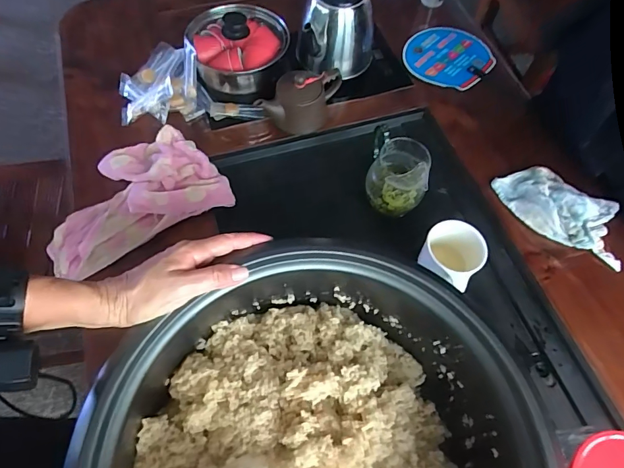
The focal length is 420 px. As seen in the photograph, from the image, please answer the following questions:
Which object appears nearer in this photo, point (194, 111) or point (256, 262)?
point (256, 262)

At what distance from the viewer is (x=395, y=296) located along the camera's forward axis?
430 millimetres

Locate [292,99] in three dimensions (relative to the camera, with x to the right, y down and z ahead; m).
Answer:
(-0.028, -0.197, 0.611)

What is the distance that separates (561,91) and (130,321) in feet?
2.013

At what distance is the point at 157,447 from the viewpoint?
1.224 feet

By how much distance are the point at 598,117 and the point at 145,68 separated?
666 mm

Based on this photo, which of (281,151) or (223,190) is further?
(281,151)

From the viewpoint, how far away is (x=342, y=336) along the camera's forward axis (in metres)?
0.447

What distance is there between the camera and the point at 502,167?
63.7 centimetres

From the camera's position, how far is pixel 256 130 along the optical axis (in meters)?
0.722

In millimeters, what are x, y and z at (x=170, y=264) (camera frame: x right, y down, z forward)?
(-121, 26, 359)

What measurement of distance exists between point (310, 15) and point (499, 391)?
1.933 feet

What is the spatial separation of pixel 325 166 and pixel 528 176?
30.6 cm

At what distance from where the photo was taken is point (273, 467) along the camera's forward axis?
0.359 meters

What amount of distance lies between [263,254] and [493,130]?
0.486 m

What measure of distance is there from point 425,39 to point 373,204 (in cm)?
37.2

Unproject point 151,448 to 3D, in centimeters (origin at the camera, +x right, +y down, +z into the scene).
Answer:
(-14.2, 19.0, 37.2)

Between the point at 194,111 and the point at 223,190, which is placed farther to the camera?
the point at 194,111

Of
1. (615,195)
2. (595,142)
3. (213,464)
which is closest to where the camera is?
(213,464)

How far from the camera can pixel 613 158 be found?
1.702ft

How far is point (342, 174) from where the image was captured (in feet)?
2.233

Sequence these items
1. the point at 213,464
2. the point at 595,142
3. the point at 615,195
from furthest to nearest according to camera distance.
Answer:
the point at 615,195 → the point at 595,142 → the point at 213,464

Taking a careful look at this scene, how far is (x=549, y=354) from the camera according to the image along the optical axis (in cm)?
52.7
